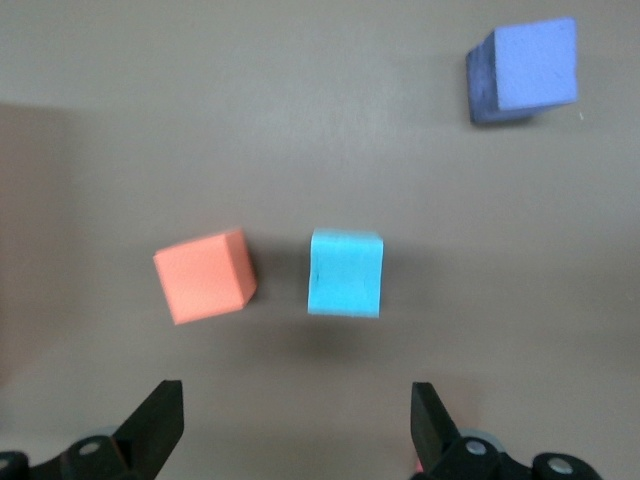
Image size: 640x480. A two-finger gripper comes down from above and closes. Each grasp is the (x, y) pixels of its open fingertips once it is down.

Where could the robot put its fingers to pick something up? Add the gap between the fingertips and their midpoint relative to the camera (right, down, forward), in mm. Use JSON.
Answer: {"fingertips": [[516, 20], [526, 130]], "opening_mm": 87, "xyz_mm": [162, -137, 314]}

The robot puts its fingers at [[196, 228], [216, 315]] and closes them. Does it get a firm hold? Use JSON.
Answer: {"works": true}

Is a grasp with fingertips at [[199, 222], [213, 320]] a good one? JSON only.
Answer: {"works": true}

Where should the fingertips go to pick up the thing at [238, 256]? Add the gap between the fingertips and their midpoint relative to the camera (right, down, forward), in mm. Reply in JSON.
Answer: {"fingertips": [[187, 228], [229, 313]], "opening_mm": 83, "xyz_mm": [-100, 24, 340]}

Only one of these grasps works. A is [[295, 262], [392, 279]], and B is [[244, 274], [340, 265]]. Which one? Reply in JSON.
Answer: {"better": "A", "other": "finger_hits_object"}

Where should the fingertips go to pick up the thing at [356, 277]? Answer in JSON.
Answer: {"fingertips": [[299, 267], [388, 271]]}

